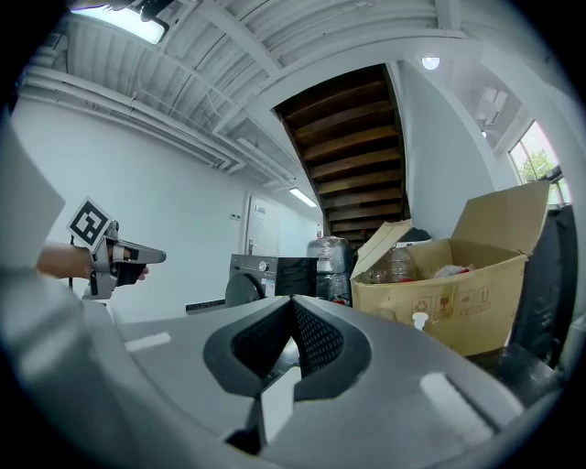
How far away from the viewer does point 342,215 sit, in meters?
About 2.156 meters
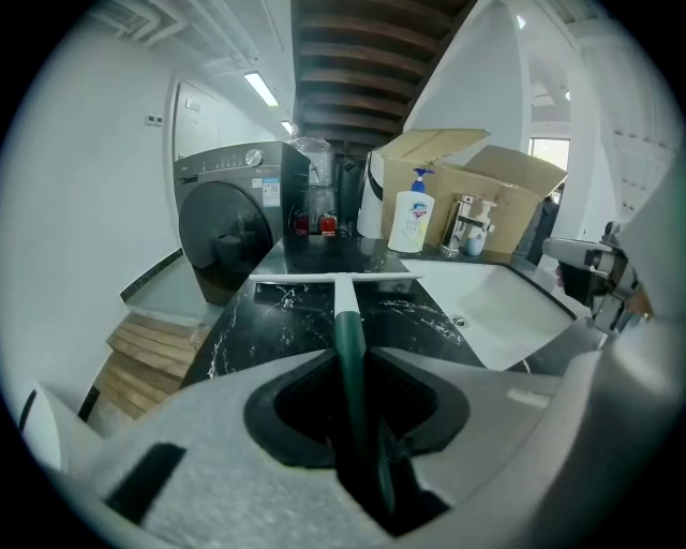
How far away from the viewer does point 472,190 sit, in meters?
About 0.382 meters
